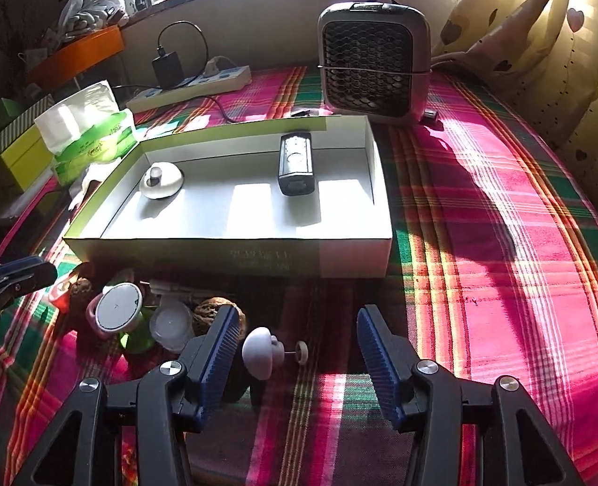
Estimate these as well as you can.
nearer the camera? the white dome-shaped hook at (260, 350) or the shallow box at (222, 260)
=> white dome-shaped hook
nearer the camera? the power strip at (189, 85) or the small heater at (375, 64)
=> small heater
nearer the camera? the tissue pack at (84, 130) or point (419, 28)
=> point (419, 28)
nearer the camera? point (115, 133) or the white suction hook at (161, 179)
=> white suction hook at (161, 179)
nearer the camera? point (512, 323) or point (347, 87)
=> point (512, 323)
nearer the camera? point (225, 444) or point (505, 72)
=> point (225, 444)
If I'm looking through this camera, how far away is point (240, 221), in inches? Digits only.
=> 8.4
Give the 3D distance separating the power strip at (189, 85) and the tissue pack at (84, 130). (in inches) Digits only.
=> 8.2
